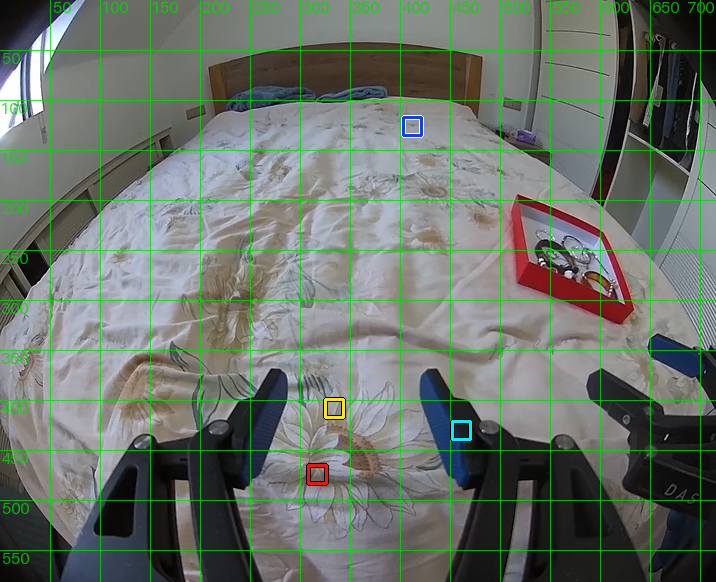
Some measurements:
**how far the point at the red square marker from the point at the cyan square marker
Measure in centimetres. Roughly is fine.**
13 centimeters

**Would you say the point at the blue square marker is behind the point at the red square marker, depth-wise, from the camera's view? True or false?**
true

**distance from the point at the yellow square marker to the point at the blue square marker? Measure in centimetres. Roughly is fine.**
115 centimeters

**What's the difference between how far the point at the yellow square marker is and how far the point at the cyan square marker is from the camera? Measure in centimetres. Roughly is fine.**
14 centimeters

